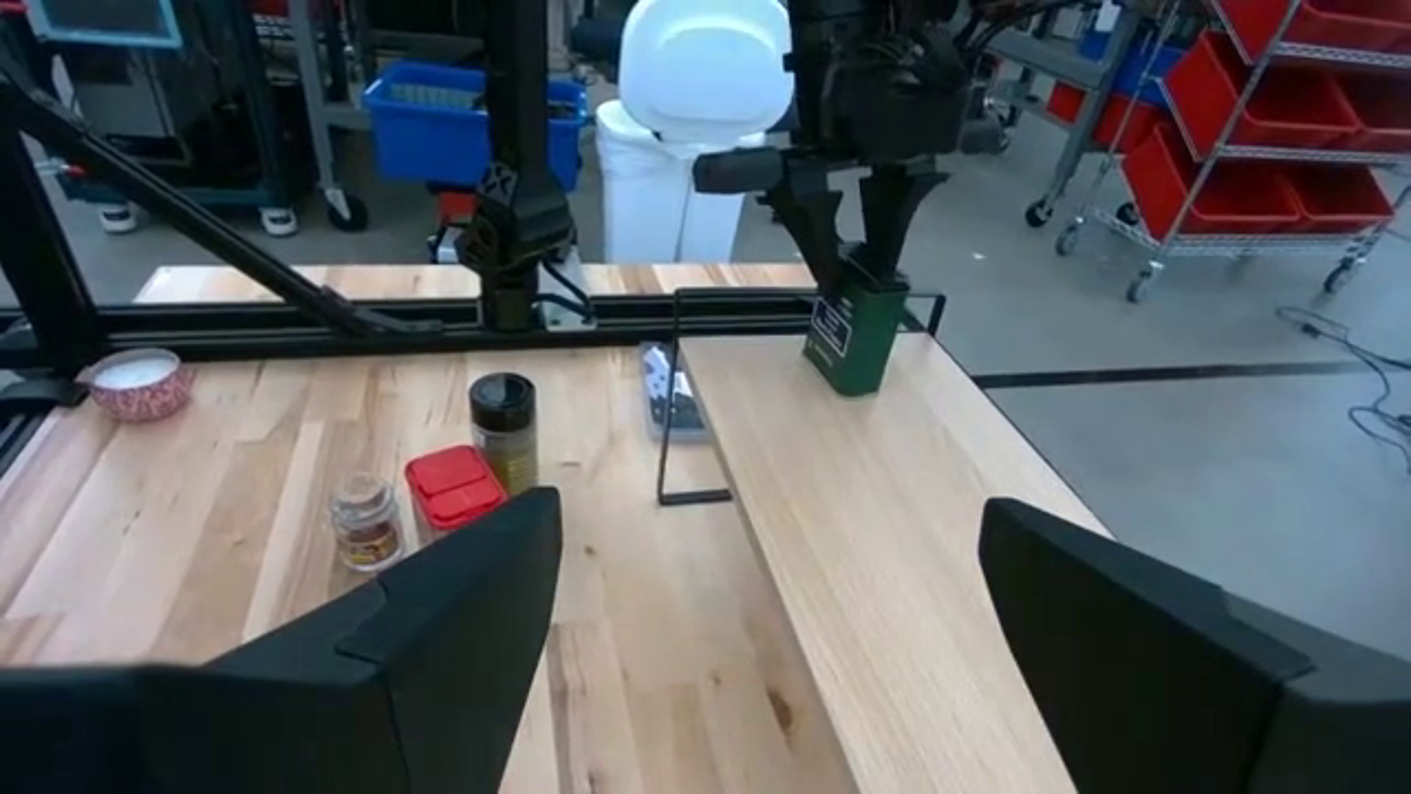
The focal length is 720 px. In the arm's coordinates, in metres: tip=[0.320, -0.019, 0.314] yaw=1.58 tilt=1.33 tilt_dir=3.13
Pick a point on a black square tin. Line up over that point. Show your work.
Black square tin: pixel (856, 334)
Spot straight below the gripper: below the picture
Error right in the picture ≈ 0.090 m
Error up in the picture ≈ 0.303 m
Picture right, in the arm's axes = (cos(yaw), sin(yaw)) = (cos(1.58), sin(1.58)) = (-0.009, 1.000)
Picture up, in the arm's axes = (-sin(yaw), cos(yaw)) = (-1.000, -0.009)
Move = error right * picture right + error up * picture up = 0.090 * (-0.009, 1.000) + 0.303 * (-1.000, -0.009) = (-0.304, 0.087) m
Goal = tip + move = (0.320, -0.019) + (-0.304, 0.087) = (0.016, 0.068) m
Distance to move = sqrt((-0.304)^2 + 0.087^2) = 0.316 m
Lined up already (within 0.02 m)? 0.316 >= 0.02, so no
